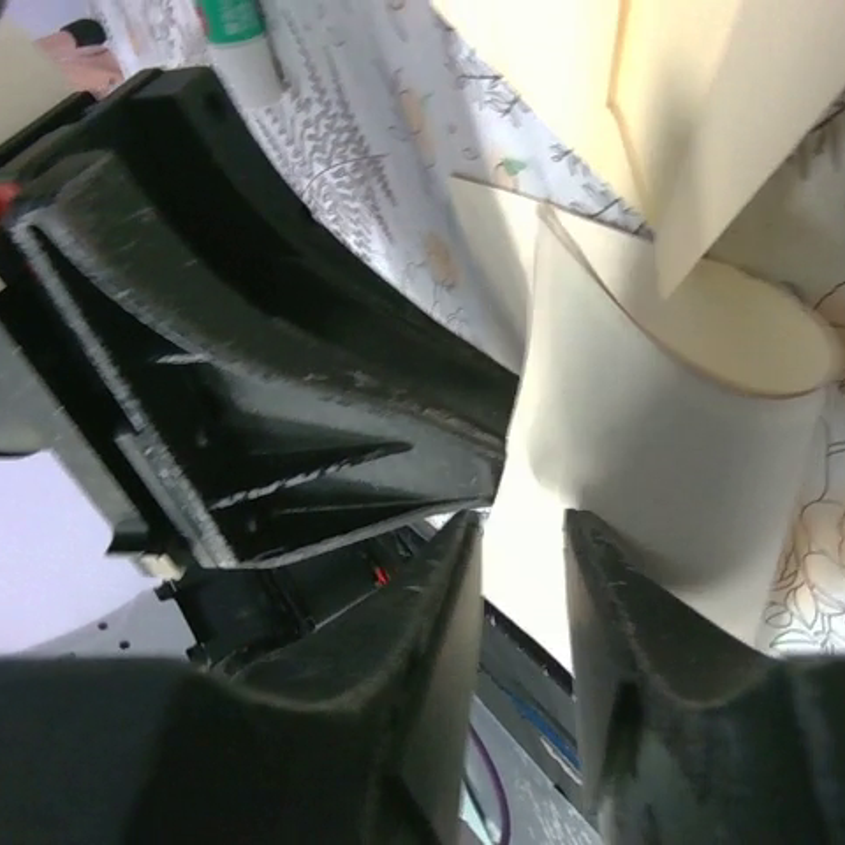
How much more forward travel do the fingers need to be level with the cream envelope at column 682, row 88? ~0.031 metres.
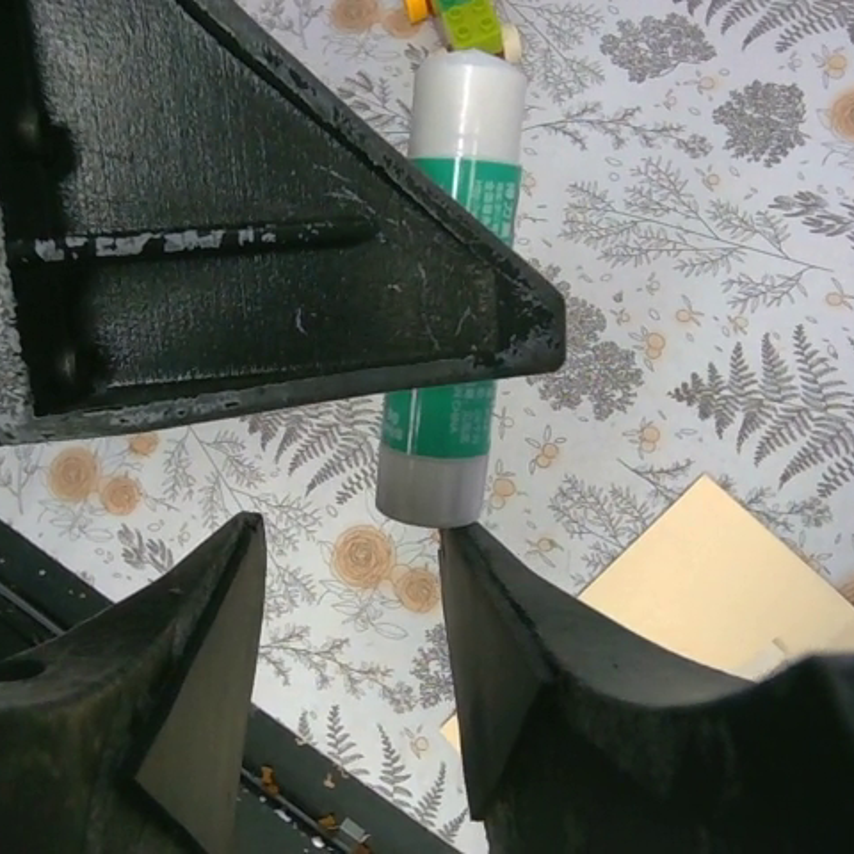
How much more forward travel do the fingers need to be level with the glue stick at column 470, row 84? ~0.032 metres.
